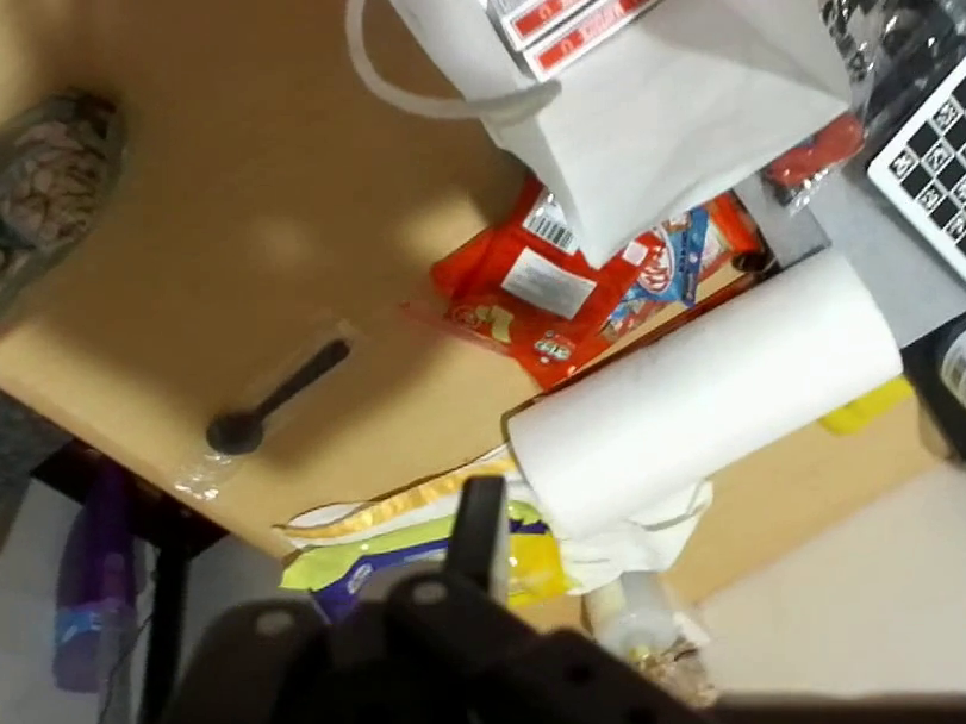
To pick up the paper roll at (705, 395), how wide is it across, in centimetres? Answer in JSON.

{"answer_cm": 10.7}

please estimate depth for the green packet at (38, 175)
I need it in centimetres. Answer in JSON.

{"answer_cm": 43.0}

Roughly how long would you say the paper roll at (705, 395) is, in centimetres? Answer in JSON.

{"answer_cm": 28.0}

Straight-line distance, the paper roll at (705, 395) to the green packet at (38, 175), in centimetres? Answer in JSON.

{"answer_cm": 42.3}

